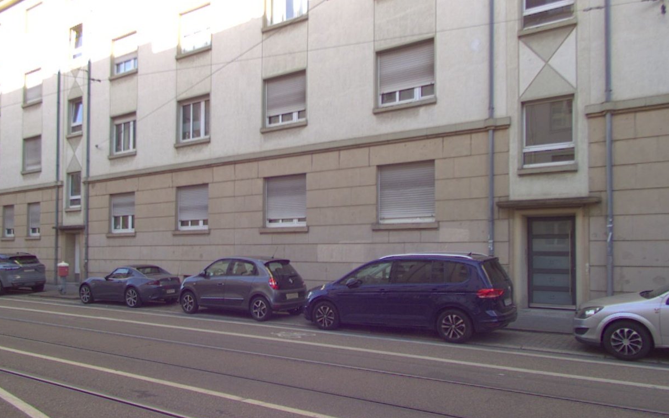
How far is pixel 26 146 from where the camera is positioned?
86.5ft

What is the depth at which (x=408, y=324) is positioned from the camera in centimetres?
1102

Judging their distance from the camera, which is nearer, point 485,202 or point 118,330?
point 118,330

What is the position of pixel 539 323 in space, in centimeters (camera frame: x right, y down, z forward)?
(437, 242, 1252)

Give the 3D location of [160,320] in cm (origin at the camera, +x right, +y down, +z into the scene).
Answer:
(-422, 264, 1294)

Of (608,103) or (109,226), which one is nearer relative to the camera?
(608,103)

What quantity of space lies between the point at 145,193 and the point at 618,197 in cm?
1582

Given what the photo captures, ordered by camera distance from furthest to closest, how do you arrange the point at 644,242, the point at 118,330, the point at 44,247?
the point at 44,247
the point at 644,242
the point at 118,330

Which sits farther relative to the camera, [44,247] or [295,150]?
[44,247]

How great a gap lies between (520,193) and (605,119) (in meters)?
2.28

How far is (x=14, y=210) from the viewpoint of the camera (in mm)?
26285

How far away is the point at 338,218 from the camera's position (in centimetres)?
1657

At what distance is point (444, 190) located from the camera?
15.0m

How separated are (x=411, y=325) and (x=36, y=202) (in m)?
21.5

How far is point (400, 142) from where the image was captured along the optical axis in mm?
15754

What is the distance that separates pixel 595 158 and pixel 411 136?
440 centimetres

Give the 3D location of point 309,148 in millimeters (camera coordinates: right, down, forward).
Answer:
(-802, -1797, 17153)

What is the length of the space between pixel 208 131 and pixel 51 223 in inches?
401

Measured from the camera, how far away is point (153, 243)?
20.7 metres

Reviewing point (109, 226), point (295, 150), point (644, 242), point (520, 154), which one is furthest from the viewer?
point (109, 226)

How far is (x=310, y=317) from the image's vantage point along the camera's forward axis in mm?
12143

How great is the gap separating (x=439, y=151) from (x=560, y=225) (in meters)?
3.42

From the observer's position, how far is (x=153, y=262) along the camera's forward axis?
2064 centimetres
